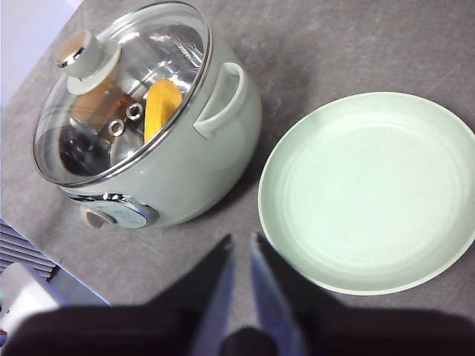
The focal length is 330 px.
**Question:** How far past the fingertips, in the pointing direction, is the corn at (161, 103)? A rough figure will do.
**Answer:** 28 centimetres

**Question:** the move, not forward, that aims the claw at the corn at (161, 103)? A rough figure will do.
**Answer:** 9 centimetres left, 1 centimetre up

